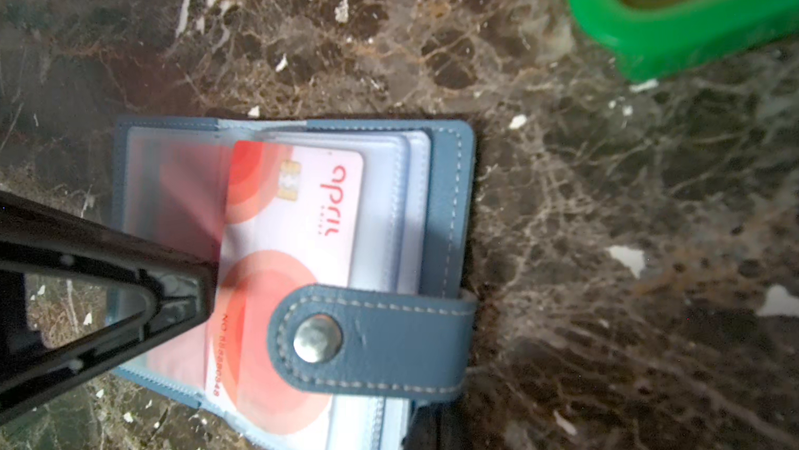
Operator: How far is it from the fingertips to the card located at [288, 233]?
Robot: 67 millimetres.
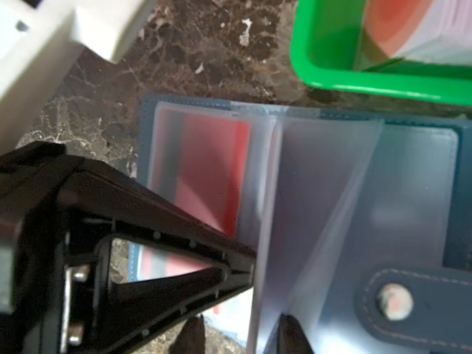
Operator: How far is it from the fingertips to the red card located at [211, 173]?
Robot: 74 millimetres.
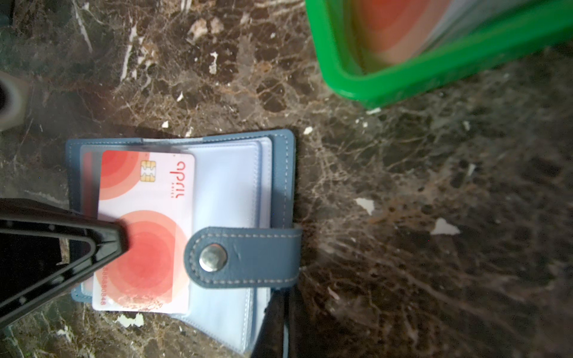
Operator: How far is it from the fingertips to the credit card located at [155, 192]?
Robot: 87 millimetres.
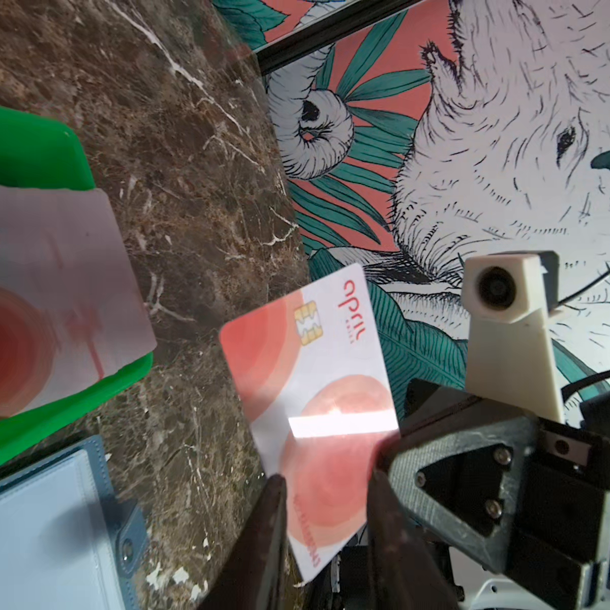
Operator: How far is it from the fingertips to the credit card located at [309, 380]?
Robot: 28 millimetres.
